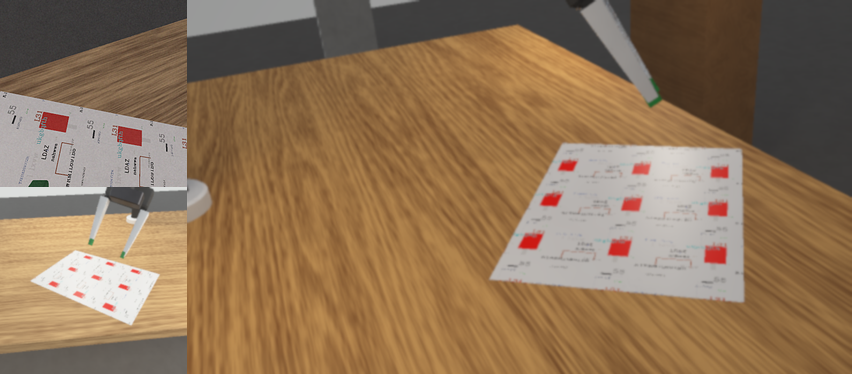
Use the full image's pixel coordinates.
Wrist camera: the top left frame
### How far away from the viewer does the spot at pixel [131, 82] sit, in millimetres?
Close to 253mm.

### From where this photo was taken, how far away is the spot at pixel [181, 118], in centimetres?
I'd estimate 24.2cm.

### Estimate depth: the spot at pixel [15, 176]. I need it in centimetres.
That's 18.0cm.

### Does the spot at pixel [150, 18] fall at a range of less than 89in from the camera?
Yep

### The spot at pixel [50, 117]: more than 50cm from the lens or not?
Nope

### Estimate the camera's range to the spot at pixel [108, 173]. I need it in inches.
I'd say 7.7in.

